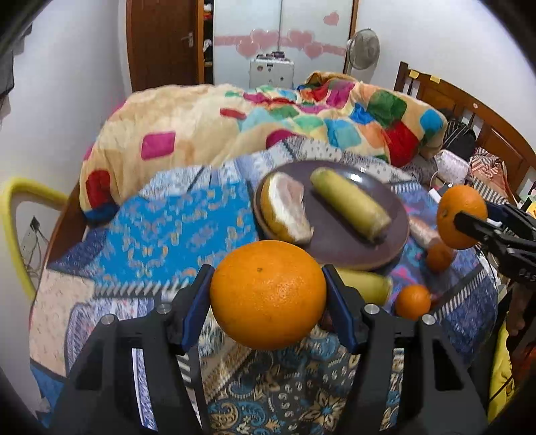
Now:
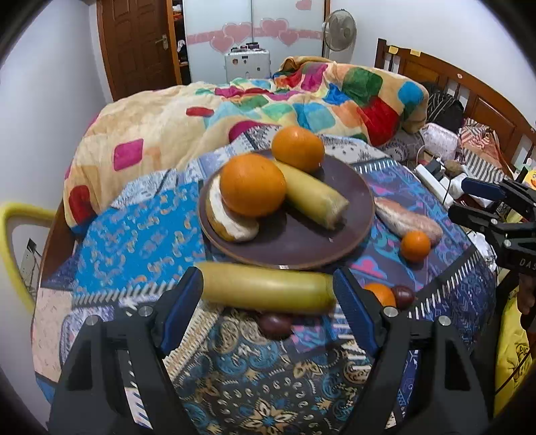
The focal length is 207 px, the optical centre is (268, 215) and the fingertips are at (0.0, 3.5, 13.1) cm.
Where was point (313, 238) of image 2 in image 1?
[357, 245]
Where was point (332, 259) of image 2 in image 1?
[377, 265]
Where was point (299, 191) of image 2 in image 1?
[349, 204]
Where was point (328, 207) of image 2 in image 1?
[374, 220]
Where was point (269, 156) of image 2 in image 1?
[314, 167]
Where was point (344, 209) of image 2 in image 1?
[388, 223]
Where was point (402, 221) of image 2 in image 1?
[428, 236]
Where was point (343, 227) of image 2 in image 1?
[384, 238]
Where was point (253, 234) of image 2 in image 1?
[309, 237]
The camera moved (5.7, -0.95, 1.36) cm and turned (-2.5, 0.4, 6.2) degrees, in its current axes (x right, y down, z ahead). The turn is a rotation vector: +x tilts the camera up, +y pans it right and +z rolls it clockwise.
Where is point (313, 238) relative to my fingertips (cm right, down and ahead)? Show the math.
Same point in image 1: (357, 245)
Lens distortion: too large to triangulate
Depth by eye: about 19.3 cm
Right of the camera = (x - centre x) * depth / focal length = (313 - 268) * 19.3 / 207 = 4.2 cm
Down from the camera = (y - centre y) * depth / focal length = (238 - 215) * 19.3 / 207 = 2.1 cm
From the fingertips = (right, down, depth) - fingertips = (4.2, 2.1, 19.3) - (0.0, 3.5, 13.1) = (4.2, -1.4, 6.2) cm
Would the fingertips close on that exact spot? no
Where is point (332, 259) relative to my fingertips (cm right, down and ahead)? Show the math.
Same point in image 1: (377, 265)
Lens distortion: too large to triangulate
Depth by eye: about 15.7 cm
Right of the camera: about 5.1 cm
Down from the camera: about 3.5 cm
From the fingertips = (right, down, depth) - fingertips = (5.1, 3.5, 15.7) - (0.0, 3.5, 13.1) = (5.1, 0.0, 2.6) cm
Would the fingertips close on that exact spot? no
